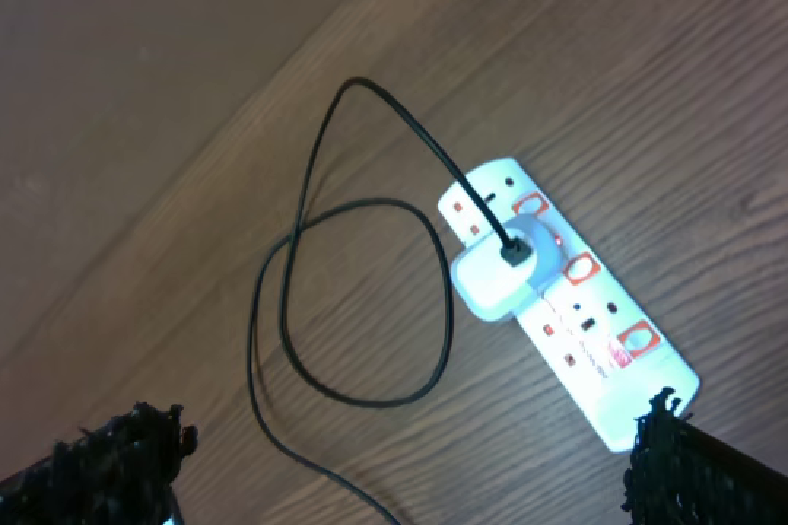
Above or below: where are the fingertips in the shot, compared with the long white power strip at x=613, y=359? below
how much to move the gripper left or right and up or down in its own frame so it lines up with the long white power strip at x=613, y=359 right: 12.0 cm, then down: 9.9 cm
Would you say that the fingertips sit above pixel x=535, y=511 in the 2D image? yes
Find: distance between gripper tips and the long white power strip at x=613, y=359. ~22.4 cm
